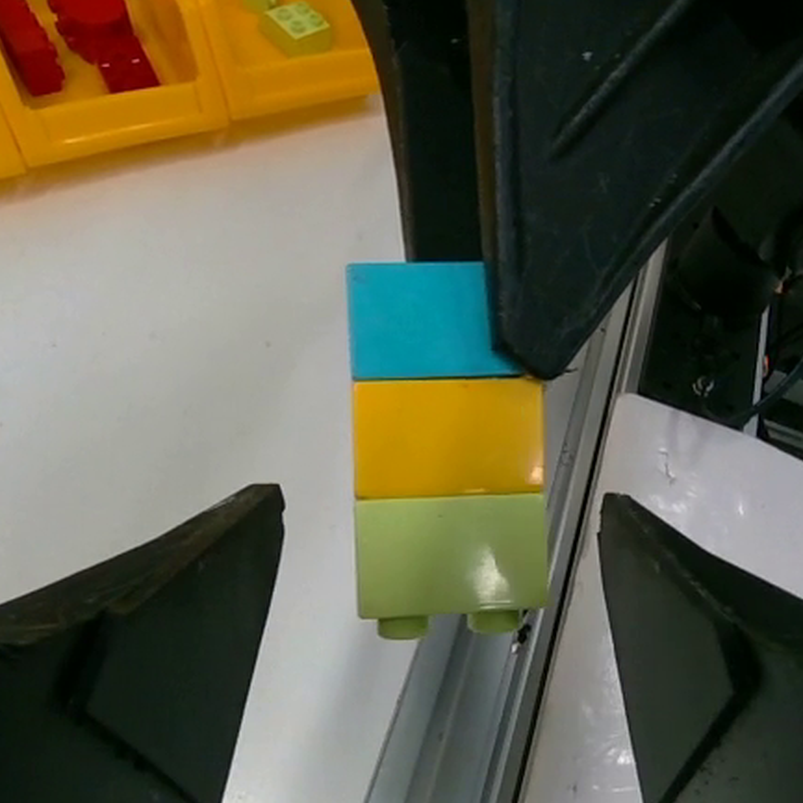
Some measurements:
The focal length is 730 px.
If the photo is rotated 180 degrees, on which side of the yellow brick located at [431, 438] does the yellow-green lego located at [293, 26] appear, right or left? right
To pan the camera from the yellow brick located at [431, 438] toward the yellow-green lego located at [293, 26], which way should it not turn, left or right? right
